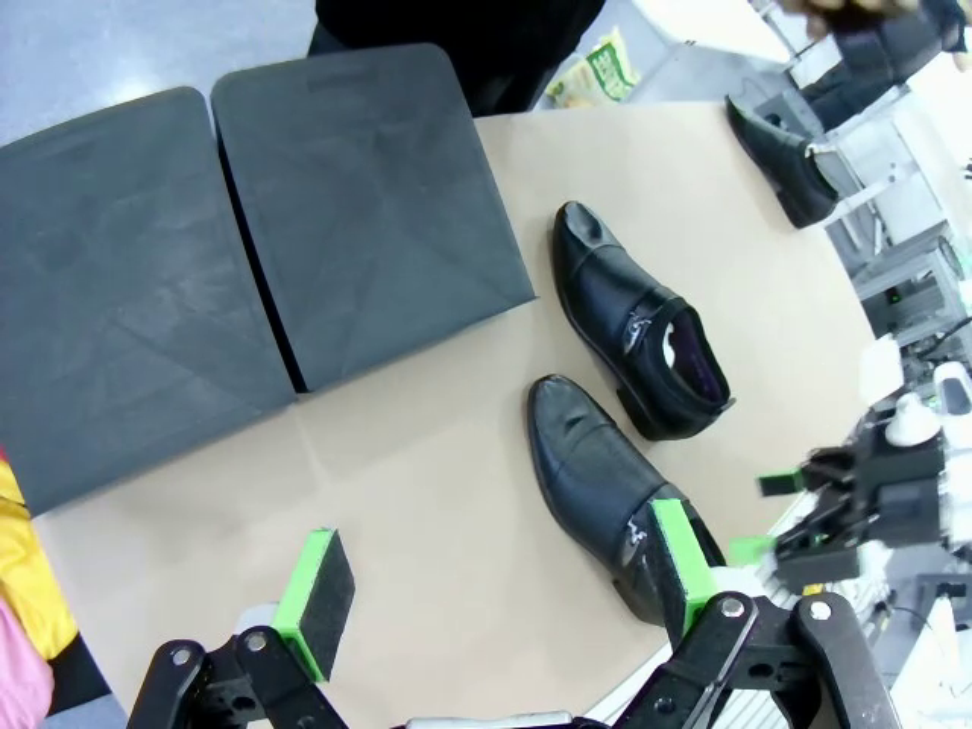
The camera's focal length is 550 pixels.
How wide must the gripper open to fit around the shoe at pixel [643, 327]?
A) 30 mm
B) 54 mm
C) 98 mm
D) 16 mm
C)
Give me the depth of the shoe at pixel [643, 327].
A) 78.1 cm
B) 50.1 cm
B)
